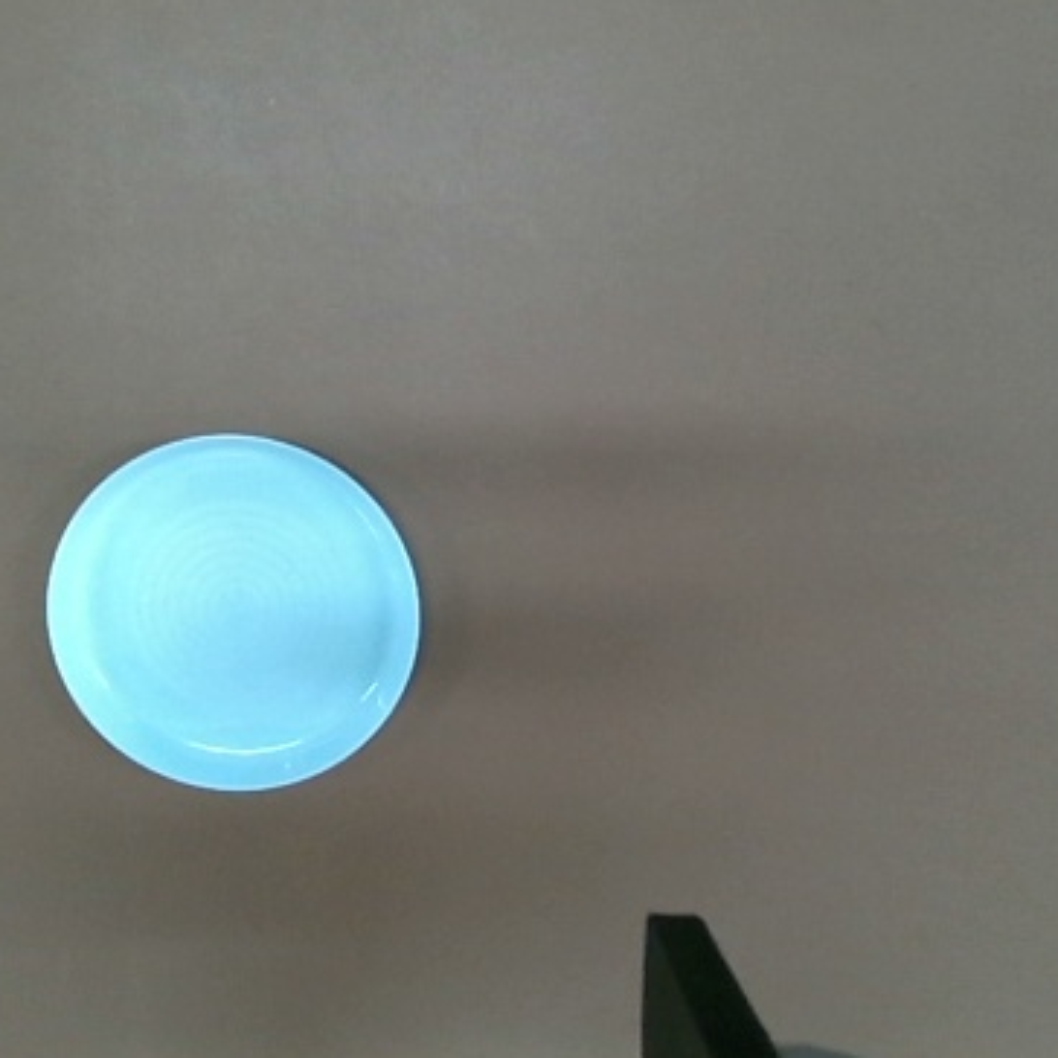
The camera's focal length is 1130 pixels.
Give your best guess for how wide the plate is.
about 187 mm

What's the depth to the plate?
about 571 mm

